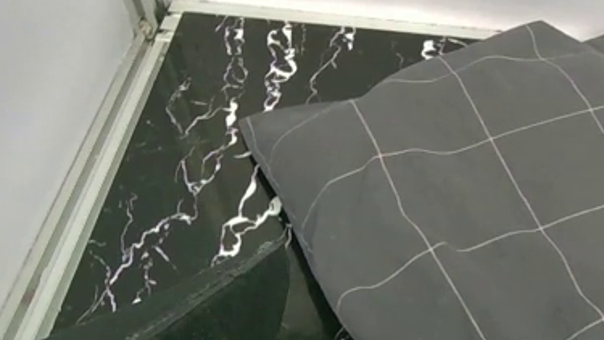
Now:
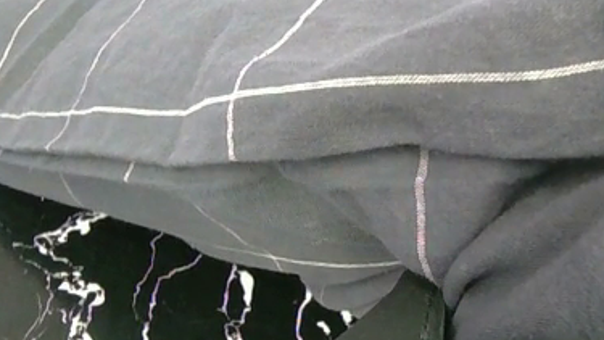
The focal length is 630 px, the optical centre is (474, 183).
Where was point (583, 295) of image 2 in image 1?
out of view
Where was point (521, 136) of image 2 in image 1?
out of view
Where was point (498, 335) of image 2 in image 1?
out of view
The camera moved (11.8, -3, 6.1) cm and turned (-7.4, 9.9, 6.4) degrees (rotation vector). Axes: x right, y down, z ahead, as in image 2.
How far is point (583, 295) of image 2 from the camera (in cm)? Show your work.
Same point in image 1: out of view, so can't triangulate
Depth ~ 9.5 cm
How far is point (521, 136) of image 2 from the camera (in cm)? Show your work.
Same point in image 1: out of view, so can't triangulate
Depth ~ 10.1 cm
